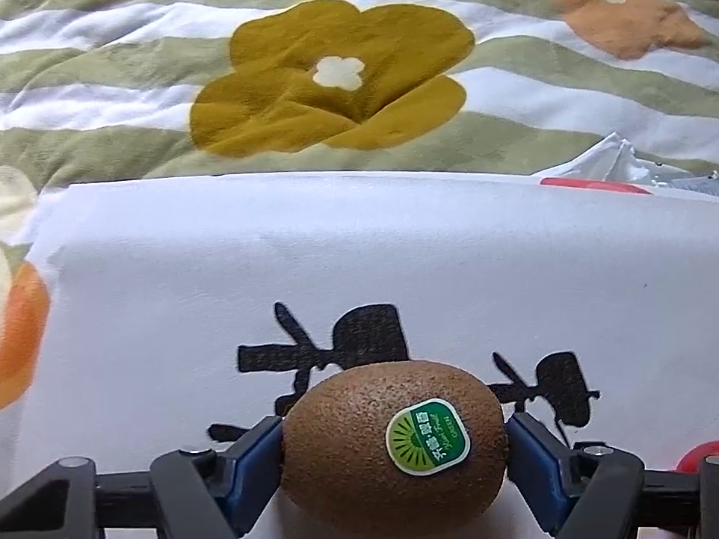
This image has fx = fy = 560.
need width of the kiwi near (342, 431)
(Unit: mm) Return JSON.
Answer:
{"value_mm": 55}
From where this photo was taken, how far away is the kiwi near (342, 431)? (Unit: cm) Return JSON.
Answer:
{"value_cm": 13.0}
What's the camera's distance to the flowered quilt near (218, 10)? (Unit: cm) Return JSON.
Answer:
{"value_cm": 55.8}
